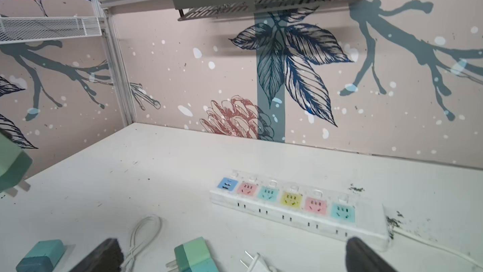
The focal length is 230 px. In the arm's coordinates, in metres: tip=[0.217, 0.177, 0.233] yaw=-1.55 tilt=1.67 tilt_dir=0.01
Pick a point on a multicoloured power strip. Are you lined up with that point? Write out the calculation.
Multicoloured power strip: at (294, 203)
Where the gripper would land if lowered straight down: below the image
Error right in the image ≈ 0.096 m
Error up in the image ≈ 0.249 m
Image right, in the arm's axes = (cos(yaw), sin(yaw)) = (cos(-1.55), sin(-1.55)) = (0.021, -1.000)
Image up, in the arm's axes = (-sin(yaw), cos(yaw)) = (1.000, 0.021)
Move = error right × image right + error up × image up = 0.096 × (0.021, -1.000) + 0.249 × (1.000, 0.021) = (0.251, -0.091) m
New position = tip + move = (0.217, 0.177) + (0.251, -0.091) = (0.468, 0.086) m
Length of the move = √(0.251² + (-0.091)²) = 0.267 m
Lined up (within 0.02 m)? 0.267 ≥ 0.02, so no
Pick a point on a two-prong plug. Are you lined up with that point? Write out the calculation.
Two-prong plug: at (256, 267)
Where the gripper would land if lowered straight down: below the image
Error right in the image ≈ 0.019 m
Error up in the image ≈ 0.148 m
Image right, in the arm's axes = (cos(yaw), sin(yaw)) = (cos(-1.55), sin(-1.55)) = (0.021, -1.000)
Image up, in the arm's axes = (-sin(yaw), cos(yaw)) = (1.000, 0.021)
Move = error right × image right + error up × image up = 0.019 × (0.021, -1.000) + 0.148 × (1.000, 0.021) = (0.148, -0.016) m
New position = tip + move = (0.217, 0.177) + (0.148, -0.016) = (0.365, 0.161) m
Length of the move = √(0.148² + (-0.016)²) = 0.149 m
Lined up (within 0.02 m)? 0.149 ≥ 0.02, so no
